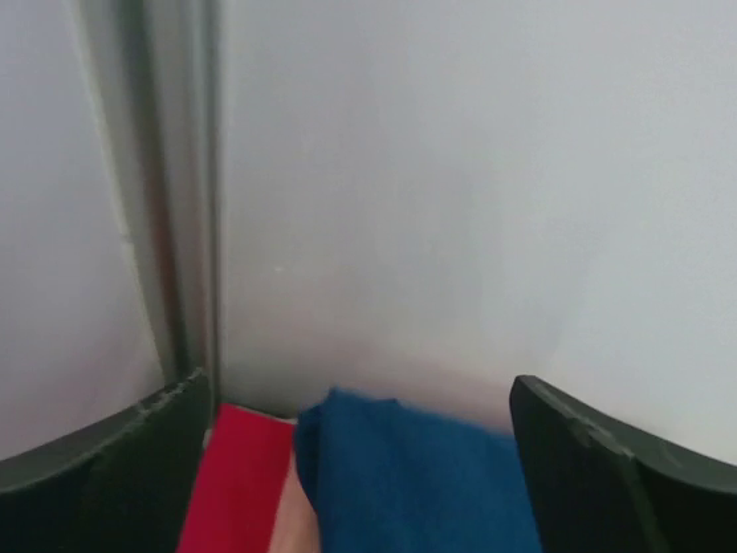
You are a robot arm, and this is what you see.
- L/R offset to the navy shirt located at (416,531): 2 centimetres right.
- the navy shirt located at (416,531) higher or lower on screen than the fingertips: Lower.
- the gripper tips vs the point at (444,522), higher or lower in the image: Higher.
